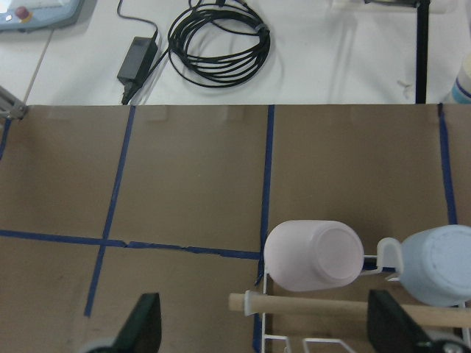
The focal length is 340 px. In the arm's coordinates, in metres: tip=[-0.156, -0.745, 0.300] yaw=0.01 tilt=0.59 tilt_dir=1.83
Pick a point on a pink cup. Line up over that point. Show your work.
Pink cup: at (316, 254)
Where the gripper would land: (289, 326)
Error right in the picture ≈ 0.035 m
Error up in the picture ≈ 0.051 m
Picture right, in the arm's axes = (cos(yaw), sin(yaw)) = (cos(0.01), sin(0.01)) = (1.000, 0.010)
Picture up, in the arm's axes = (-sin(yaw), cos(yaw)) = (-0.010, 1.000)
Move = error right * picture right + error up * picture up = 0.035 * (1.000, 0.010) + 0.051 * (-0.010, 1.000) = (0.034, 0.051) m
Goal = tip + move = (-0.156, -0.745) + (0.034, 0.051) = (-0.122, -0.694) m
Distance to move = sqrt(0.034^2 + 0.051^2) = 0.061 m
Lined up before the move (within 0.02 m)? 0.061 >= 0.02, so no
